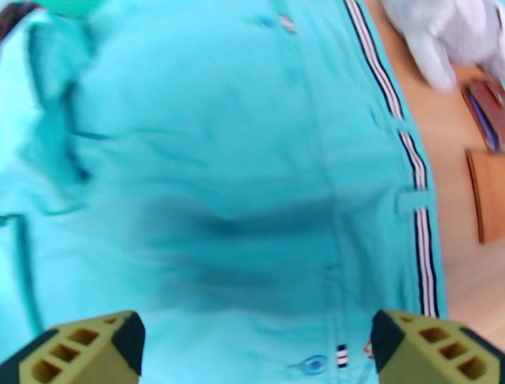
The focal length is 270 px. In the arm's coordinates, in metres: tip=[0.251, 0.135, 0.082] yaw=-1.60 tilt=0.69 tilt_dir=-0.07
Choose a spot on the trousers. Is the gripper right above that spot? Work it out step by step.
Trousers: at (221, 157)
Spot straight below the gripper: (262, 300)
Error right in the picture ≈ -0.025 m
Error up in the picture ≈ 0.089 m
Picture right, in the arm's axes = (cos(yaw), sin(yaw)) = (cos(-1.60), sin(-1.60)) = (-0.029, -1.000)
Picture up, in the arm's axes = (-sin(yaw), cos(yaw)) = (1.000, -0.029)
Move = error right × picture right + error up × picture up = -0.025 × (-0.029, -1.000) + 0.089 × (1.000, -0.029) = (0.090, 0.022) m
Target = tip + move = (0.251, 0.135) + (0.090, 0.022) = (0.341, 0.157) m
Length of the move = √(0.090² + 0.022²) = 0.093 m
Lined up (within 0.02 m)? 0.093 ≥ 0.02, so no
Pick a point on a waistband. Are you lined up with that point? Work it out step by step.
Waistband: at (416, 208)
Spot straight below the gripper: (262, 300)
Error right in the picture ≈ 0.113 m
Error up in the picture ≈ 0.055 m
Picture right, in the arm's axes = (cos(yaw), sin(yaw)) = (cos(-1.60), sin(-1.60)) = (-0.029, -1.000)
Picture up, in the arm's axes = (-sin(yaw), cos(yaw)) = (1.000, -0.029)
Move = error right × picture right + error up × picture up = 0.113 × (-0.029, -1.000) + 0.055 × (1.000, -0.029) = (0.052, -0.115) m
Target = tip + move = (0.251, 0.135) + (0.052, -0.115) = (0.303, 0.020) m
Length of the move = √(0.052² + (-0.115)²) = 0.126 m
Lined up (within 0.02 m)? 0.126 ≥ 0.02, so no
